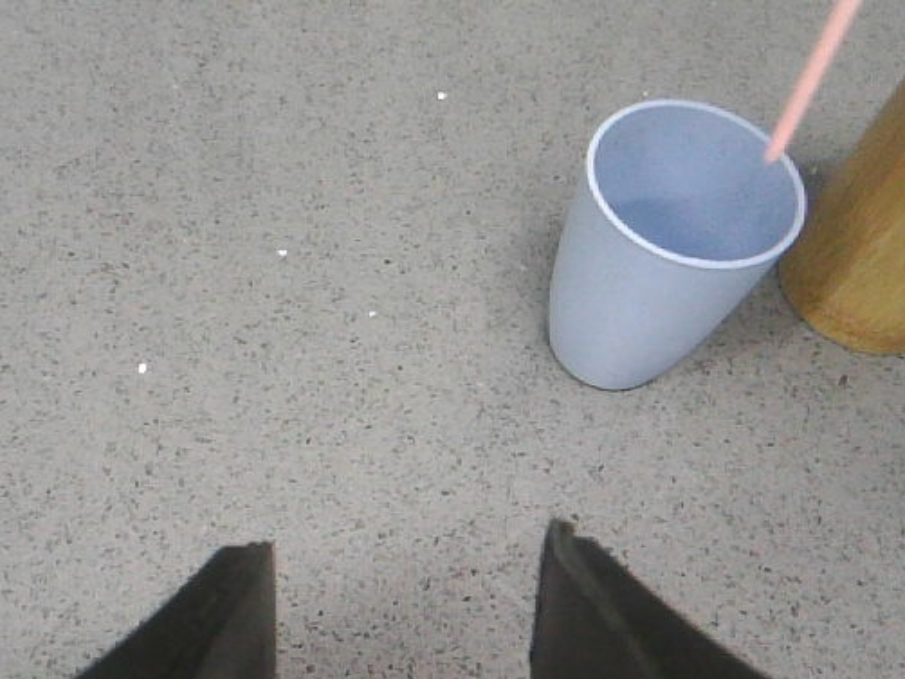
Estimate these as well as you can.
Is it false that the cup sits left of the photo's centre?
Yes
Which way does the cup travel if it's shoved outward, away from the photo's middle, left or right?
Right
